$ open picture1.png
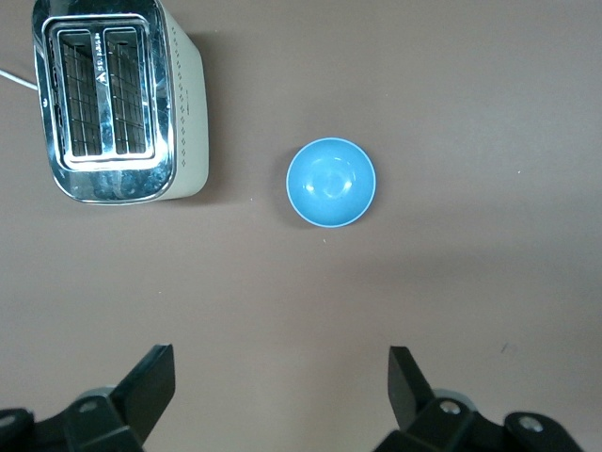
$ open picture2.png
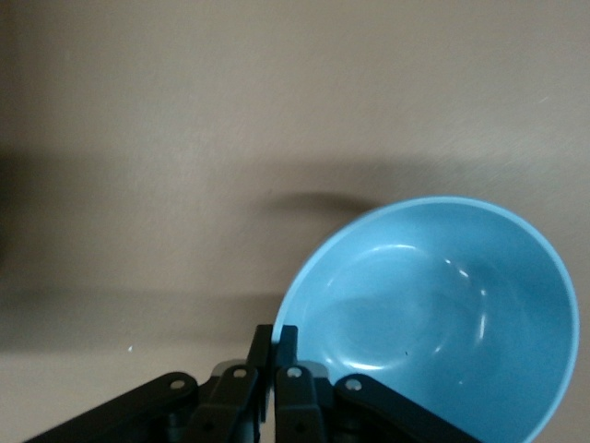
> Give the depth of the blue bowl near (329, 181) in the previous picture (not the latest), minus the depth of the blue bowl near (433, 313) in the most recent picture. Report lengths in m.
0.402
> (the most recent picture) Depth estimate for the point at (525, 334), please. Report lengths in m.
0.166
